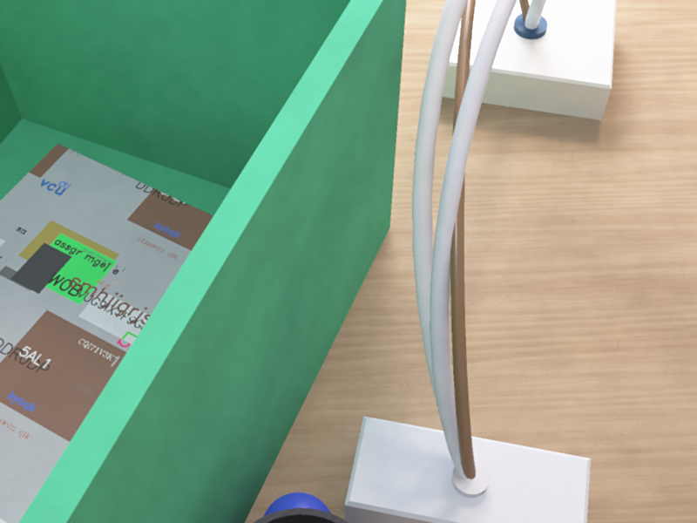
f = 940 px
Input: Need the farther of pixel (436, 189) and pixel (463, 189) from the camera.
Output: Looks like pixel (436, 189).
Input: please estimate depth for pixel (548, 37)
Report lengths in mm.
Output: Depth: 702 mm.
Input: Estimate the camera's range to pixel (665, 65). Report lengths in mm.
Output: 737 mm.
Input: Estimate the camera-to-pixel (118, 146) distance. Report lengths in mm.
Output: Looks like 672 mm.
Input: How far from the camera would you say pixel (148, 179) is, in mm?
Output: Maybe 662 mm.
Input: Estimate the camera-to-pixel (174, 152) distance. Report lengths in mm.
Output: It's roughly 650 mm from the lens.
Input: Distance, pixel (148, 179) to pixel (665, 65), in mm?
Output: Around 408 mm.
